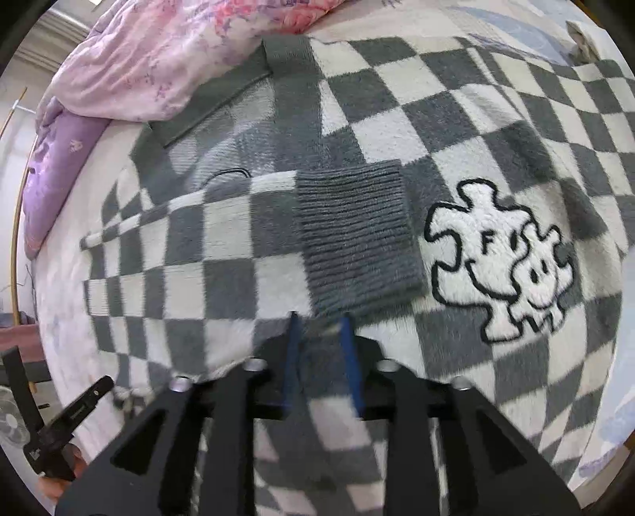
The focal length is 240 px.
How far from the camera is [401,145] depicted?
0.478 feet

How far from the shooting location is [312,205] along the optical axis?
6.00 inches

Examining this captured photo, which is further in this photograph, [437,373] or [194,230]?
[194,230]

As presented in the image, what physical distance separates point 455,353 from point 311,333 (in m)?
0.093

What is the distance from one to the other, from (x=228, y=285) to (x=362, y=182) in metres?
0.115

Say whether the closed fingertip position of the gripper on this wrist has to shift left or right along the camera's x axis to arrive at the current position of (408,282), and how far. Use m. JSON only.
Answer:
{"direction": "right", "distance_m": 0.052}

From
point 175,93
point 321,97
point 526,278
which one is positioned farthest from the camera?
point 175,93

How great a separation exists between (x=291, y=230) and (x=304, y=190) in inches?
1.07

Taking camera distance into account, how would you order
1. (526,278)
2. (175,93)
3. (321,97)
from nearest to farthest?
(526,278) → (321,97) → (175,93)

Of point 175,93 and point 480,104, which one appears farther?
point 175,93

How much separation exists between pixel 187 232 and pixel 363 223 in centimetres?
14.0

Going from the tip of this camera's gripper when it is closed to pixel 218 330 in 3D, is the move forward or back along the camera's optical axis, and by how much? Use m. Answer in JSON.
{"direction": "forward", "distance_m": 0.035}

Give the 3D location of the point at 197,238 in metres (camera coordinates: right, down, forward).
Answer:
(-0.095, -0.017, 0.177)

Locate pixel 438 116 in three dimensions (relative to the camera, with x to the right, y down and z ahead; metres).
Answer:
(0.085, -0.101, 0.137)

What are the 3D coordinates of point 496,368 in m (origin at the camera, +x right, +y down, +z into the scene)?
(0.118, 0.072, 0.117)

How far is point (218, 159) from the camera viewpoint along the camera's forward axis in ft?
0.646

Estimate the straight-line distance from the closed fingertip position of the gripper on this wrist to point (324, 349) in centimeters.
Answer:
3.0

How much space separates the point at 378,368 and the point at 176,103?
1.056ft

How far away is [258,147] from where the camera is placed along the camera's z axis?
18.3 cm

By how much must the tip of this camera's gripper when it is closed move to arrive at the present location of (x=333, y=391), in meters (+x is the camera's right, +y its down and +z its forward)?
(0.009, 0.051, 0.018)

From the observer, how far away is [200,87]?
0.651ft

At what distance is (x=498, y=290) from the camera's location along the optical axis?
122mm

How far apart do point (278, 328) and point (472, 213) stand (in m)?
0.144

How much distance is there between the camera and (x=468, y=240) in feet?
0.429

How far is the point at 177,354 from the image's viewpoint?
0.179 metres

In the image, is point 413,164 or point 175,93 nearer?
point 413,164

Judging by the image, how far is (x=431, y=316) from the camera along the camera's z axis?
0.135 metres
